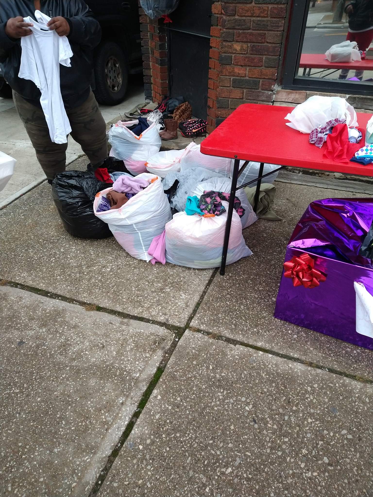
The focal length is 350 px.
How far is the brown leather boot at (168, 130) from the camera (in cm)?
411.3
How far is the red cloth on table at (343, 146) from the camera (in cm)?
176.9
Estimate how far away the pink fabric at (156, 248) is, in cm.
250.0
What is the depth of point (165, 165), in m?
3.246
